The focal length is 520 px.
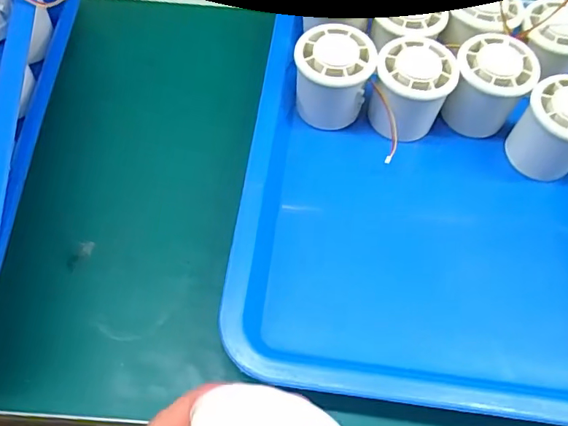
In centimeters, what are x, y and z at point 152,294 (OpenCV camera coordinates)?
(-8.7, 5.3, 34.0)

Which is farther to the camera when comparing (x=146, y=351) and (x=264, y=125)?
(x=264, y=125)

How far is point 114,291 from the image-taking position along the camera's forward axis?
337 mm

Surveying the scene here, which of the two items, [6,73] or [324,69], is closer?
[6,73]

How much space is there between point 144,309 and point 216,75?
0.685 feet

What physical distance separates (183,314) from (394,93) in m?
0.206

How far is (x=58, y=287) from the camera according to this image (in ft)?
1.077

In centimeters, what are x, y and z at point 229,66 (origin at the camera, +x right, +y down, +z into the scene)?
(-4.7, -12.5, 44.0)

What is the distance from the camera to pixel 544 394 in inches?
11.49

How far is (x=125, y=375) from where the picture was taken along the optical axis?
314 millimetres

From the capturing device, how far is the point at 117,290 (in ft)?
1.108

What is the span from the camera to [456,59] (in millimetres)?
366

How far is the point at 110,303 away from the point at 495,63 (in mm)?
309

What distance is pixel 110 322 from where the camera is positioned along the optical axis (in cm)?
32.6

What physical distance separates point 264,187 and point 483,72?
174 millimetres

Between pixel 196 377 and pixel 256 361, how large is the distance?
1.89 inches

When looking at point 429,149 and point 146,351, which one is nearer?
point 146,351

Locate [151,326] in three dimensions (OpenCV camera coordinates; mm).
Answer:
(-84, 72, 328)

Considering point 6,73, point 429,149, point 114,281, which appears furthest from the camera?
point 429,149

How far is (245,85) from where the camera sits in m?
0.431

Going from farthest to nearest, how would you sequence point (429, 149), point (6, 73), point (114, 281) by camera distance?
point (429, 149), point (114, 281), point (6, 73)

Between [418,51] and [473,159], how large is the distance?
9.9cm

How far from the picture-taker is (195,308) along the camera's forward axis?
33.6cm
